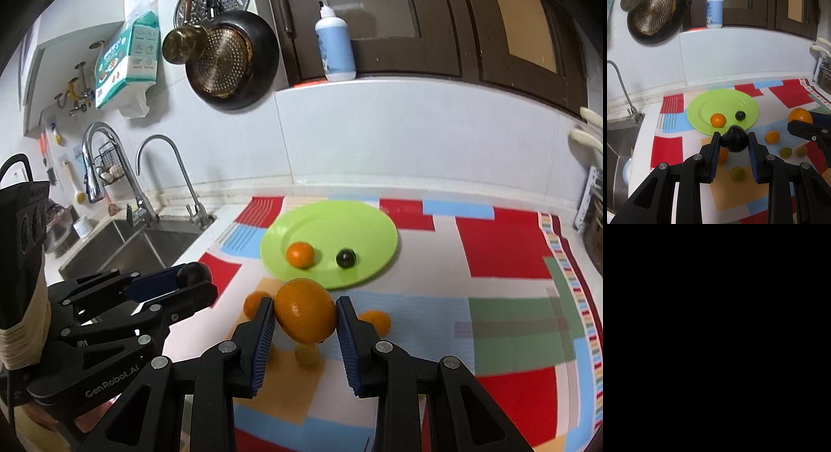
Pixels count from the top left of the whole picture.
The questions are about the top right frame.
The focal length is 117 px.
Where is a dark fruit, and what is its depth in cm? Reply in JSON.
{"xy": [734, 141], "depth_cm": 10.7}
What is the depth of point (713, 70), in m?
0.43
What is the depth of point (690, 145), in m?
0.26
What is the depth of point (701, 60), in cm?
39.1
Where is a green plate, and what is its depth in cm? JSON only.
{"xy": [705, 106], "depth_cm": 37.9}
